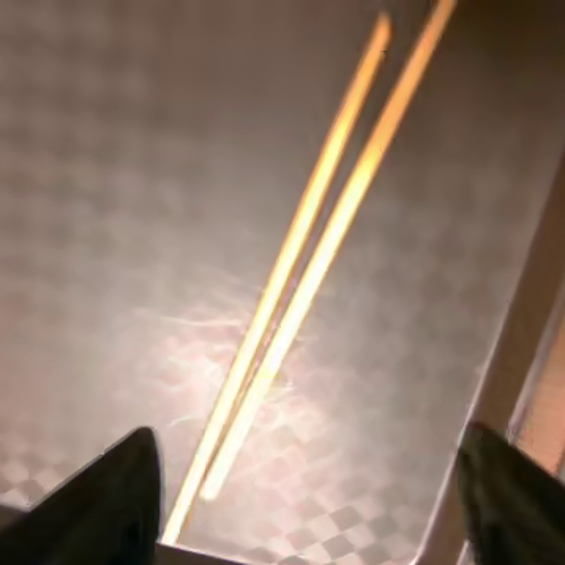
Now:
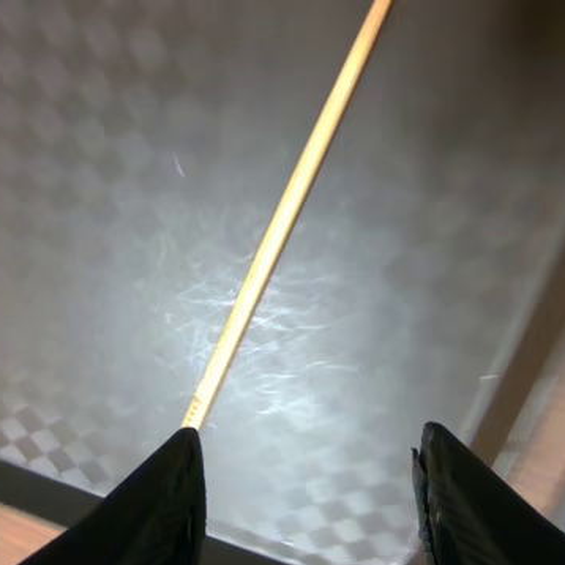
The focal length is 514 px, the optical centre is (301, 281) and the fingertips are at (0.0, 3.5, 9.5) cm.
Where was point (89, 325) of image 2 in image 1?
[88, 359]
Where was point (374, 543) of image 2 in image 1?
[386, 546]
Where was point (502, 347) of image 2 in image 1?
[493, 341]
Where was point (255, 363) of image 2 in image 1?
[256, 378]
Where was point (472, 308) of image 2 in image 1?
[458, 306]
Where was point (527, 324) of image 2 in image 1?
[509, 316]
